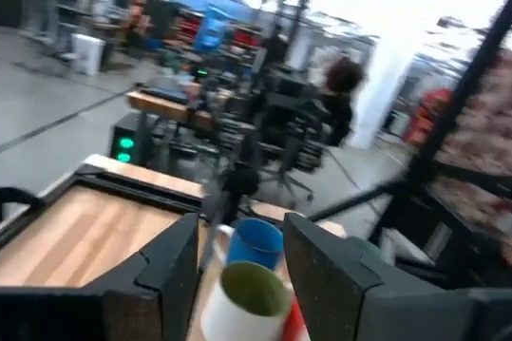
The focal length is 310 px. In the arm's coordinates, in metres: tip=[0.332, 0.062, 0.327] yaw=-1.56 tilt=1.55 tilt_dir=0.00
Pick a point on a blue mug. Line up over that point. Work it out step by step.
Blue mug: pixel (245, 250)
Where the gripper would land: below the image
Gap right in the image ≈ 0.081 m
Gap up in the image ≈ 0.279 m
Image right, in the arm's axes = (cos(yaw), sin(yaw)) = (cos(-1.56), sin(-1.56)) = (0.011, -1.000)
Image up, in the arm's axes = (-sin(yaw), cos(yaw)) = (1.000, 0.011)
Move = gap right * image right + gap up * image up = 0.081 * (0.011, -1.000) + 0.279 * (1.000, 0.011) = (0.280, -0.078) m
New position = tip + move = (0.332, 0.062) + (0.280, -0.078) = (0.612, -0.016) m
Distance to move = sqrt(0.280^2 + (-0.078)^2) = 0.291 m
Lined up already (within 0.02 m)? 0.291 >= 0.02, so no
